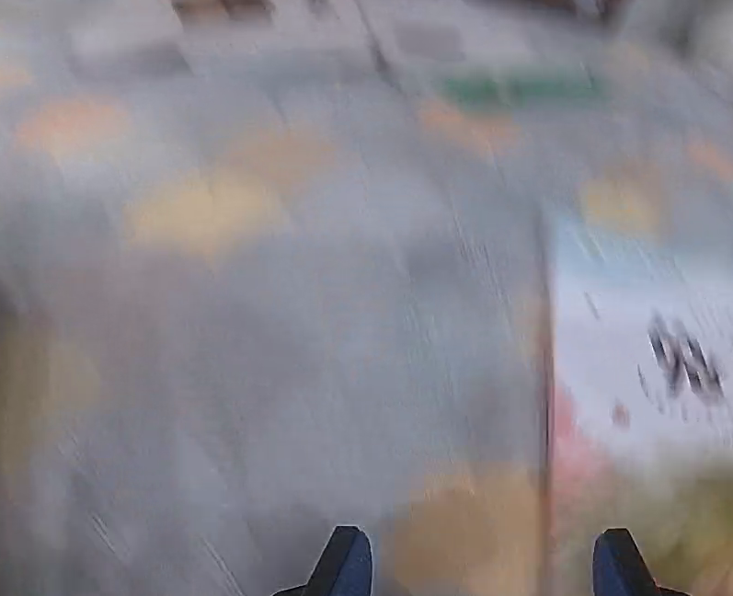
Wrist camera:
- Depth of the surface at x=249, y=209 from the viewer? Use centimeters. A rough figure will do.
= 20
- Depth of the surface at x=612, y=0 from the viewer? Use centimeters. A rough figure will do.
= 49
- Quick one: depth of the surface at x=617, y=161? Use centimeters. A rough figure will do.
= 29
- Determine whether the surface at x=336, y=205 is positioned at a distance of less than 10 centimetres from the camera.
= no
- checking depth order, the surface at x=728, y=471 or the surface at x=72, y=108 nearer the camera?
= surface at x=728, y=471
